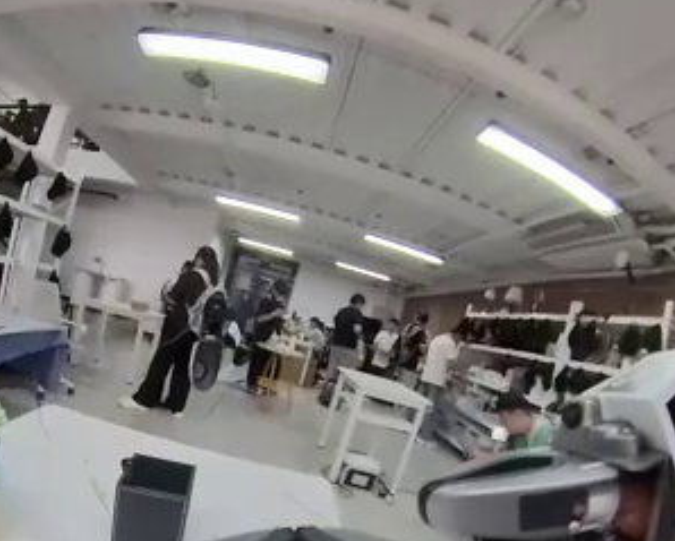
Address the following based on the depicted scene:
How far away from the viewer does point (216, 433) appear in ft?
7.95

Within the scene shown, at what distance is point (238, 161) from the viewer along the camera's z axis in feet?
13.57

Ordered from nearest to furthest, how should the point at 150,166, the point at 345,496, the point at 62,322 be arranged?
1. the point at 345,496
2. the point at 62,322
3. the point at 150,166

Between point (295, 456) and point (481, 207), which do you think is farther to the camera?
point (481, 207)

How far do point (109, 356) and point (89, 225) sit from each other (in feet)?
6.76

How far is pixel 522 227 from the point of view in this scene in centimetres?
384.3

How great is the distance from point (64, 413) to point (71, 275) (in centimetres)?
486.5

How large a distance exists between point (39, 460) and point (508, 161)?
3.48 m

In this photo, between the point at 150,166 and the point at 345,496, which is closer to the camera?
the point at 345,496

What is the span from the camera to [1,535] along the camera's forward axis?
20.2cm

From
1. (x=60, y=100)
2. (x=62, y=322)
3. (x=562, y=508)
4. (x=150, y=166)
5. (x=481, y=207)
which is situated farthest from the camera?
(x=150, y=166)

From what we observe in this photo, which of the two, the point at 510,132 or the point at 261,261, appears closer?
the point at 510,132

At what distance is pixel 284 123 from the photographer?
10.952 feet

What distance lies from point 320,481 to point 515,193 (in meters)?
3.52

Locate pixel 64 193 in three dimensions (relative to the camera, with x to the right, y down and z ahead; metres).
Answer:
(-2.216, -0.781, 2.397)

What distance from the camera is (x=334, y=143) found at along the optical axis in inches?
138.42

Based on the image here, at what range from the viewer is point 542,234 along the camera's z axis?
3.67 m

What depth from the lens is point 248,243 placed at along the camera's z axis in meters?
4.73

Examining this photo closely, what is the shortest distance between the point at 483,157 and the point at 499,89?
43.28 inches

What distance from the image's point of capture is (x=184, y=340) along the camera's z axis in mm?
2540

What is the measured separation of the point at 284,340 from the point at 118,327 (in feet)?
8.97

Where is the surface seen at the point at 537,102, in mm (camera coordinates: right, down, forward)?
(1199, -1047, 1966)

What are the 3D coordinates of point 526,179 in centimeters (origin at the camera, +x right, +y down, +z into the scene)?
(172.6, -88.4, 310.8)
